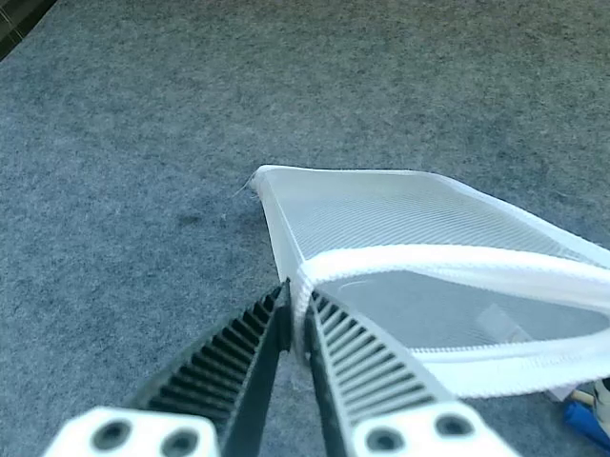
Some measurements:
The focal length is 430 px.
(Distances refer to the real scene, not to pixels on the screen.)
The Euclidean distance from point column 134, row 370 to point column 21, row 286 measures 0.12 m.
The Euclidean distance from point column 100, row 238 to point column 409, row 55 measures 0.30 m.
The Euclidean distance from point column 242, row 196 to point column 196, row 391 measures 0.25 m.
Point column 196, row 391 appears at a camera distance of 0.09 m.
The distance from the camera to point column 134, row 370 is 0.28 m.
From where the picture was taken, point column 100, row 238 is about 0.33 m away.
By my estimate, point column 242, row 196 is 0.33 m from the camera.
